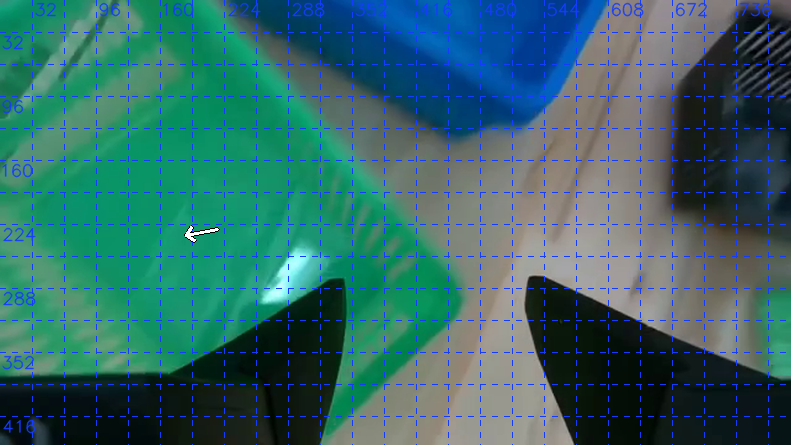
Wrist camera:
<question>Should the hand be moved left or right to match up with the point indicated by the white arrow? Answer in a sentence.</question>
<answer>The answer is left.</answer>
